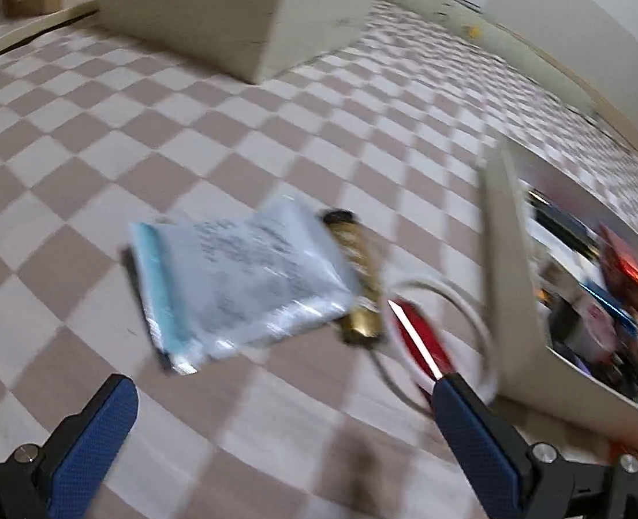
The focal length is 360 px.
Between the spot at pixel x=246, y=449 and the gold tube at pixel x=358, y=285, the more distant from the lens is the gold tube at pixel x=358, y=285.
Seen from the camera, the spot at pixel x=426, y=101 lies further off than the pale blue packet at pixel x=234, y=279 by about 27.4 cm.
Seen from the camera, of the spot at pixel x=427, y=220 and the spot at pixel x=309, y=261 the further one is the spot at pixel x=427, y=220.
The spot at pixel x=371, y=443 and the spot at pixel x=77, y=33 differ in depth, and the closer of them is the spot at pixel x=371, y=443.
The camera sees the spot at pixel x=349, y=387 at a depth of 14.6 cm.
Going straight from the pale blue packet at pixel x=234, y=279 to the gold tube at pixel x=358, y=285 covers 6.2 cm.
